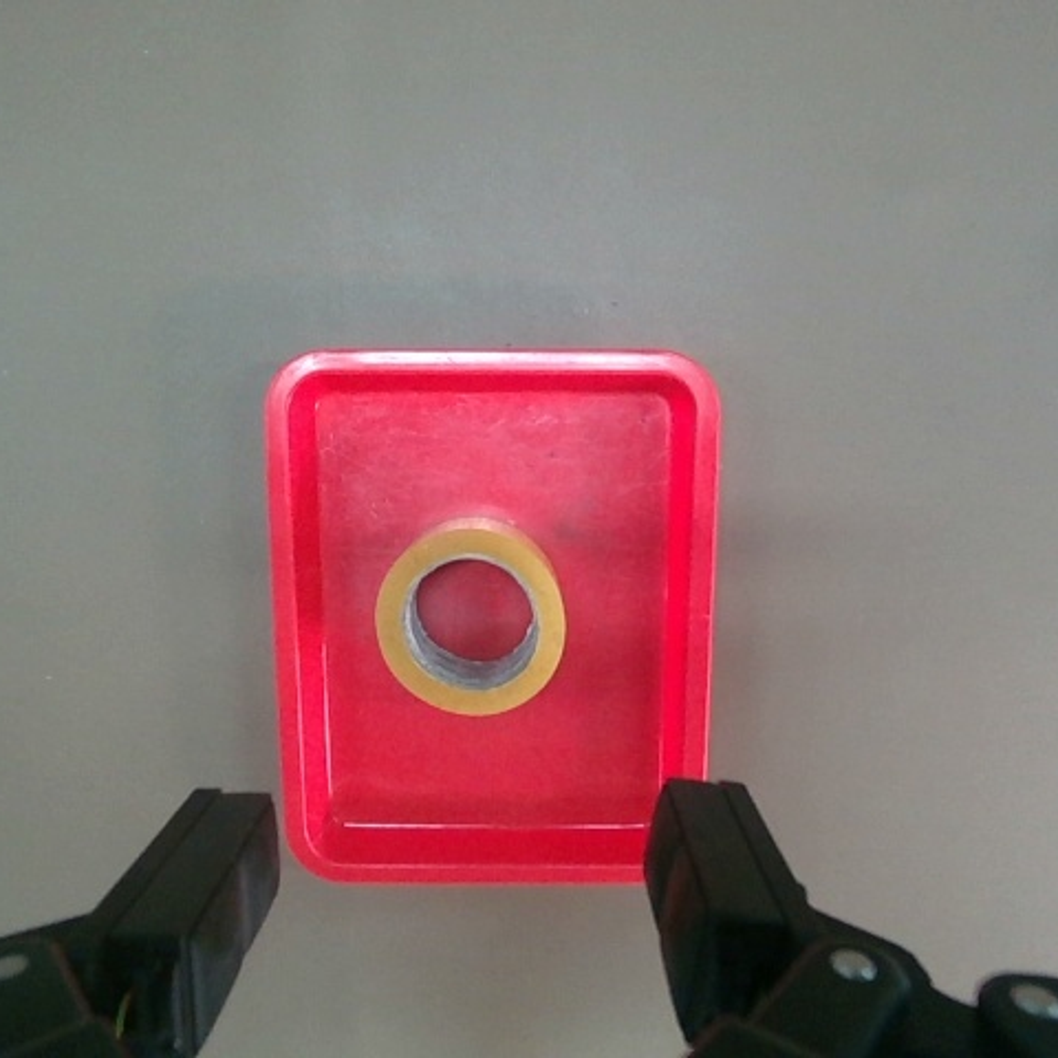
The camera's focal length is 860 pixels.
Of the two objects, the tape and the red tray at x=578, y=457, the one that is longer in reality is the red tray.
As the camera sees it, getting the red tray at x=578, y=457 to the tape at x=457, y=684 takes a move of 73 millimetres to the left, 136 millimetres down and 18 millimetres back.
